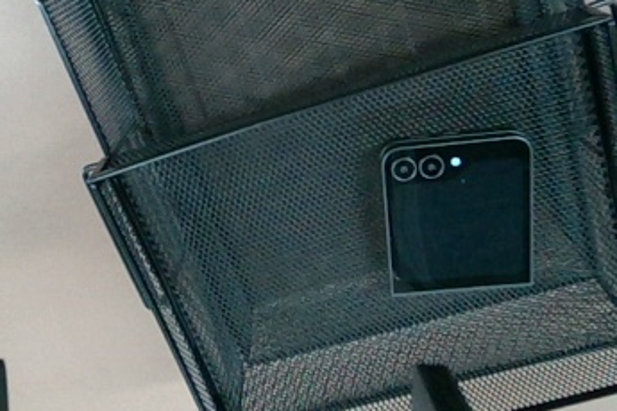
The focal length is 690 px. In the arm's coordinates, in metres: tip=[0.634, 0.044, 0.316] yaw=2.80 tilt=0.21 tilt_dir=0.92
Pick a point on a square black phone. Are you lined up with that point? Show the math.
Square black phone: at (458, 193)
Where the gripper would land: (269, 73)
Offset right in the picture ≈ 0.098 m
Offset up in the picture ≈ -0.027 m
Picture right, in the arm's axes = (cos(yaw), sin(yaw)) = (cos(2.80), sin(2.80)) = (-0.942, 0.335)
Picture up, in the arm's axes = (-sin(yaw), cos(yaw)) = (-0.335, -0.942)
Move = offset right × picture right + offset up × picture up = 0.098 × (-0.942, 0.335) + (-0.027) × (-0.335, -0.942) = (-0.083, 0.058) m
New position = tip + move = (0.634, 0.044) + (-0.083, 0.058) = (0.551, 0.102) m
Length of the move = √((-0.083)² + 0.058²) = 0.101 m
Lined up (within 0.02 m)? 0.101 ≥ 0.02, so no
